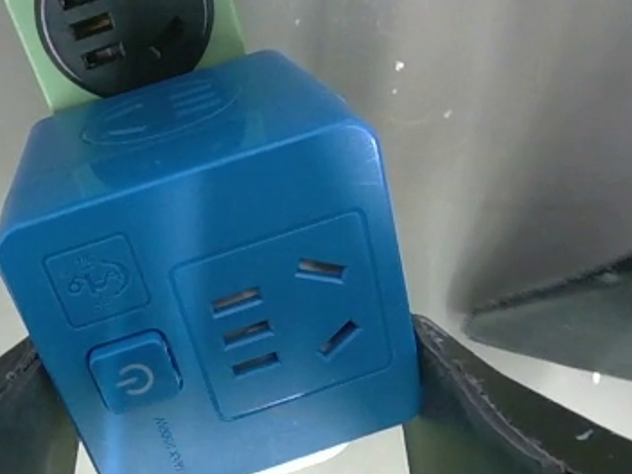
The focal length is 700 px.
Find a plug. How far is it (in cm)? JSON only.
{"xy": [203, 279], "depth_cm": 11.1}
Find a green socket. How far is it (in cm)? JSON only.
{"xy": [119, 9], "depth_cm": 14.2}
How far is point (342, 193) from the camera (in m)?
0.11
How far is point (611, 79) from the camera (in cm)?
20.7
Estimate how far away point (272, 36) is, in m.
0.18
